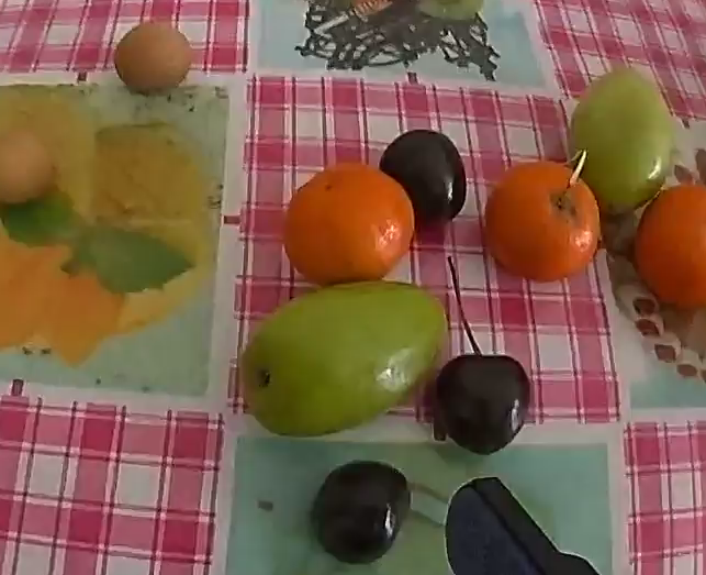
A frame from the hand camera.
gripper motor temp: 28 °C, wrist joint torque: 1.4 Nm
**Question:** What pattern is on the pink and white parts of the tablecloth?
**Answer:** plaid check

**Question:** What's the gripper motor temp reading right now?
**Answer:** The gripper motor is at 28 °C.

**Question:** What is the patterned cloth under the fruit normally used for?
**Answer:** It's used to cover and protect a table.

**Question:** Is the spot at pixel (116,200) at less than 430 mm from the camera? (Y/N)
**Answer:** Y

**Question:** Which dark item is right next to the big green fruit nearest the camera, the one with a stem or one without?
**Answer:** the one with a stem

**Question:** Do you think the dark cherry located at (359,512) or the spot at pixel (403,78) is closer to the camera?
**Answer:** Should be the dark cherry located at (359,512).

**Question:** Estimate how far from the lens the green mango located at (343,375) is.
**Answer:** Depth: 163 mm.

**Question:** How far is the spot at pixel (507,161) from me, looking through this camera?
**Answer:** The depth is 237 mm.

